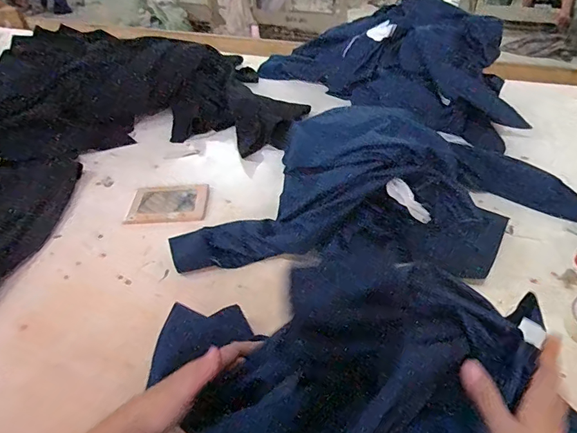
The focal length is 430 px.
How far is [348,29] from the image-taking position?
1.066 metres

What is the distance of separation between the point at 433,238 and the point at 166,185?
482 mm

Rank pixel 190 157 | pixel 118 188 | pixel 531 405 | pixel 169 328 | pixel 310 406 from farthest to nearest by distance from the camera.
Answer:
pixel 190 157 → pixel 118 188 → pixel 169 328 → pixel 310 406 → pixel 531 405

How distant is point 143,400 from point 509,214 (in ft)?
1.967

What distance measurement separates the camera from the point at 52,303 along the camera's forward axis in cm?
58.3

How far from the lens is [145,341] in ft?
1.739

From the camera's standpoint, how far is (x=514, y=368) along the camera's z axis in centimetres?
34.6

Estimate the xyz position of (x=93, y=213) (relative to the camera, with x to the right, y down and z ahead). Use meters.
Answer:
(-0.331, -0.005, 0.728)

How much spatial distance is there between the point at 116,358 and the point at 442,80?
788mm

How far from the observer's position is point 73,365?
0.502 meters

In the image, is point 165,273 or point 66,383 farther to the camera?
point 165,273

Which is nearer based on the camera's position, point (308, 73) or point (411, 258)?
point (411, 258)

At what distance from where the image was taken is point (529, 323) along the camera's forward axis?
419 millimetres

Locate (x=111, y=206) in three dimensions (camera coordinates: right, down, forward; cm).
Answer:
(-30.6, -1.7, 74.0)

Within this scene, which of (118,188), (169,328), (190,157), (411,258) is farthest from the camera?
(190,157)

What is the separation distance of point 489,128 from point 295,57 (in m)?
0.535

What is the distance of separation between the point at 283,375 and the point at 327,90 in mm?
837

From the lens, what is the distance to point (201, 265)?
24.21 inches

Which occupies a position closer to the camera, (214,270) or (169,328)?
(169,328)

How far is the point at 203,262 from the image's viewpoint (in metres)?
0.617

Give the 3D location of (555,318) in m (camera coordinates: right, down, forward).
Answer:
(0.328, 0.125, 0.518)

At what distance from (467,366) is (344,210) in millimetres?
318

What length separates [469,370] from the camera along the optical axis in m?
0.321
